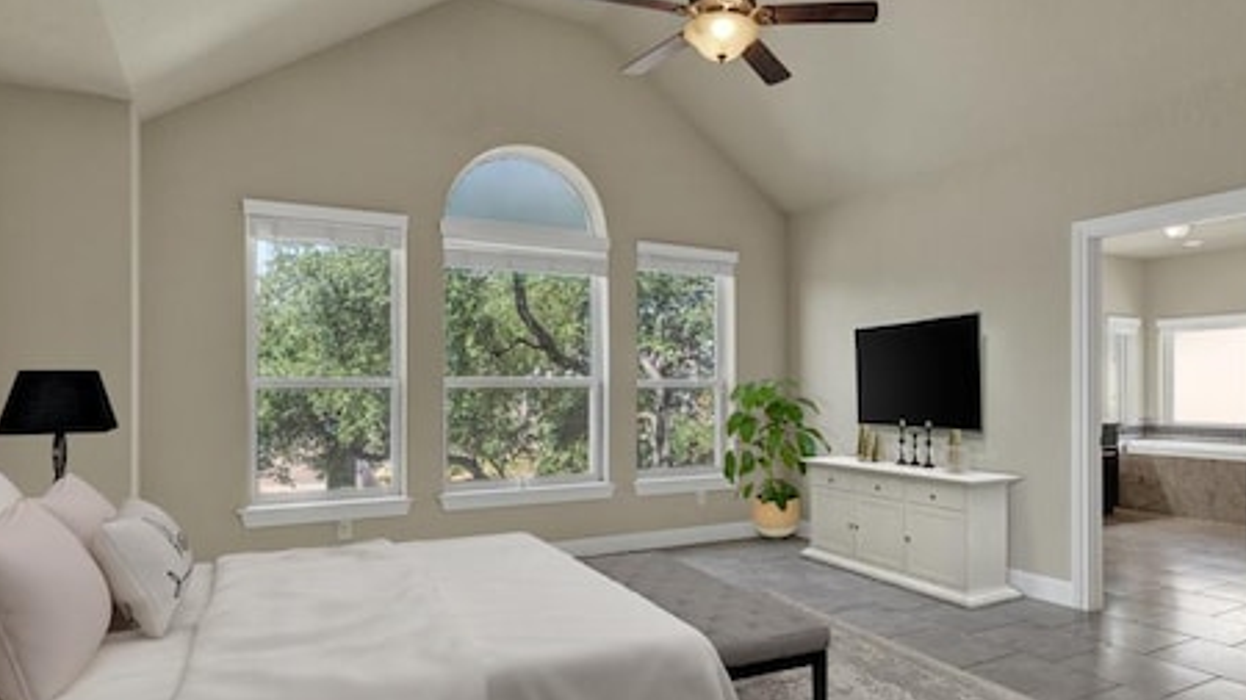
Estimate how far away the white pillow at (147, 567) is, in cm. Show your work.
Endpoints: (118, 508), (172, 625)
Physical size ≈ 36.9 cm
Size in the image = √((172 − 118)² + (625 − 508)²) = 129 px
Focal length ≈ 830 px
Distance = focal length × physical size / size in the image = 830 × 36.9 / 129 = 237.4 cm
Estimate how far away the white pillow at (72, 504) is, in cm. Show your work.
Endpoints: (52, 483), (100, 528)
Physical size ≈ 20.7 cm
Size in the image = √((100 − 52)² + (528 − 483)²) = 66 px
Distance = focal length × physical size / size in the image = 830 × 20.7 / 66 = 260.3 cm
